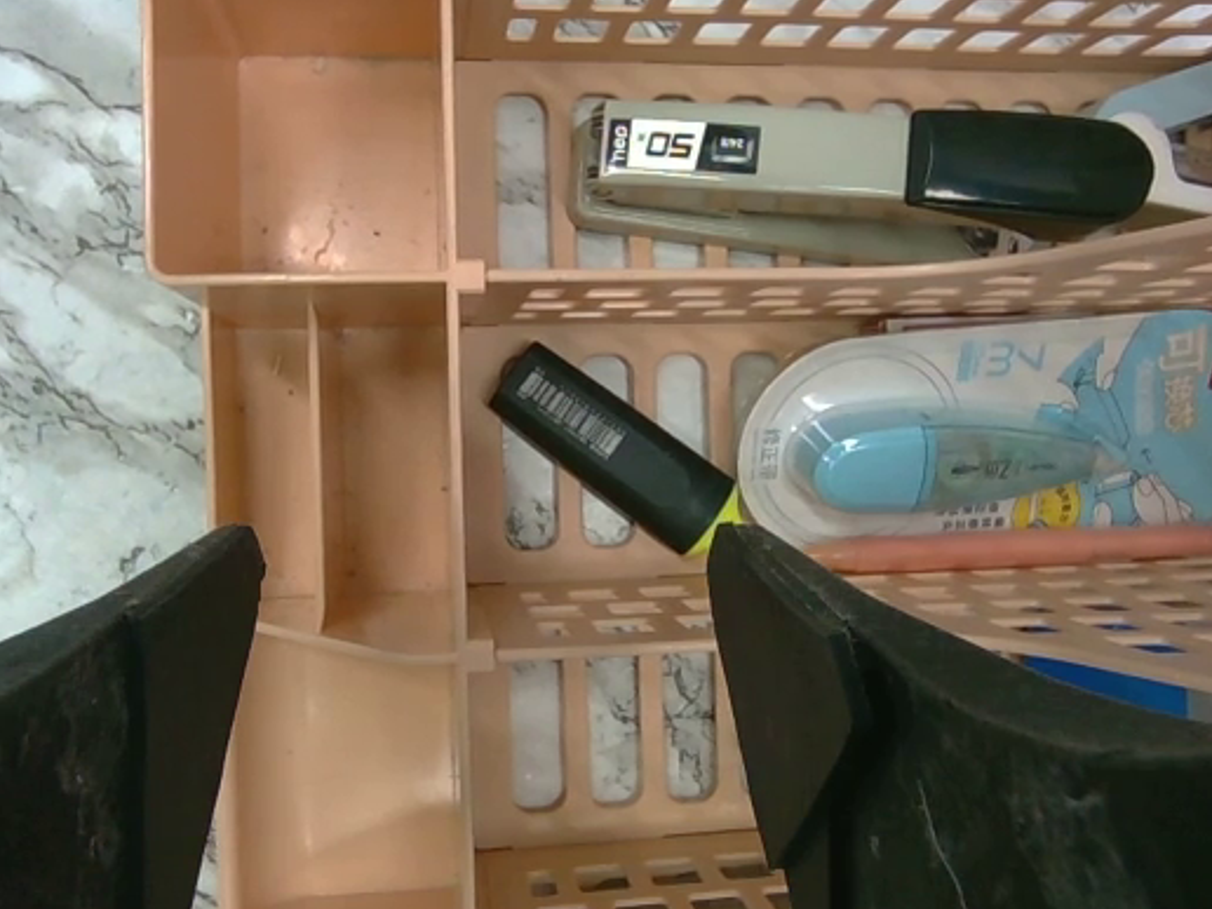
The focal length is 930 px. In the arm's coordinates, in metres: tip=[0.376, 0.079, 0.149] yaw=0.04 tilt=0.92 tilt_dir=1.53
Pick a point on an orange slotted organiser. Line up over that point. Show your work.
Orange slotted organiser: pixel (341, 34)
Where the gripper would land: (467, 523)
Error right in the image ≈ -0.031 m
Error up in the image ≈ 0.134 m
Image right, in the arm's axes = (cos(yaw), sin(yaw)) = (cos(0.04), sin(0.04)) = (0.999, 0.040)
Image up, in the arm's axes = (-sin(yaw), cos(yaw)) = (-0.040, 0.999)
Move = error right × image right + error up × image up = -0.031 × (0.999, 0.040) + 0.134 × (-0.040, 0.999) = (-0.036, 0.133) m
New position = tip + move = (0.376, 0.079) + (-0.036, 0.133) = (0.340, 0.212) m
Length of the move = √((-0.036)² + 0.133²) = 0.138 m
Already lined up (within 0.02 m)? 0.138 ≥ 0.02, so no
